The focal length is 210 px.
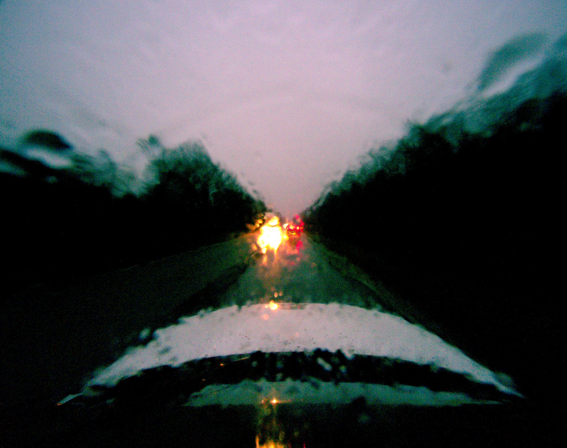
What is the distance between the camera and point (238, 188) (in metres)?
36.8

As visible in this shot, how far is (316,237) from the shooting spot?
74.9 feet

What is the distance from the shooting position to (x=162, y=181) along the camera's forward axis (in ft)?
59.5

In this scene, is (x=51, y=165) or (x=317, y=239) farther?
(x=317, y=239)

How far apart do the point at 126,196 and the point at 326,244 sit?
1288 centimetres

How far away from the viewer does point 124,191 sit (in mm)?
13151

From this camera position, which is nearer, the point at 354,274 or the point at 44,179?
the point at 354,274

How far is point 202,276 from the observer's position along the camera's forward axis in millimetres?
6302

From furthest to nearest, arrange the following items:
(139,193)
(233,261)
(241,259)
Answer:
1. (139,193)
2. (241,259)
3. (233,261)

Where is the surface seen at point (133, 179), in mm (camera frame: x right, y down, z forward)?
(-9991, -2803, 13777)

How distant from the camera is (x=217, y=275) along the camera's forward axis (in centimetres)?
643

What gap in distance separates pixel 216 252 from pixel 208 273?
16.6 ft

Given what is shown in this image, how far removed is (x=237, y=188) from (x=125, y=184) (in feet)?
77.8

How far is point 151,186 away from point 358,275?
68.4 feet

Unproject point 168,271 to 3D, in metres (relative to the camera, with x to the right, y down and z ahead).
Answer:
(-3.93, 1.59, 7.04)

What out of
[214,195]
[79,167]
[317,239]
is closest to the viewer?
[79,167]

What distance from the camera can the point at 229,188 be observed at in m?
37.0

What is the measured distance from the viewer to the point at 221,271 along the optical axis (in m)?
7.17

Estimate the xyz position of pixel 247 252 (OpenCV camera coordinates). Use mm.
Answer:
(-2128, 1579, 11232)

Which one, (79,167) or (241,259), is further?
(79,167)

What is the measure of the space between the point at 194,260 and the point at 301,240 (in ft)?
50.0

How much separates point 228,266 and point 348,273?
421 centimetres

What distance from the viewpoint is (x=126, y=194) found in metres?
13.3
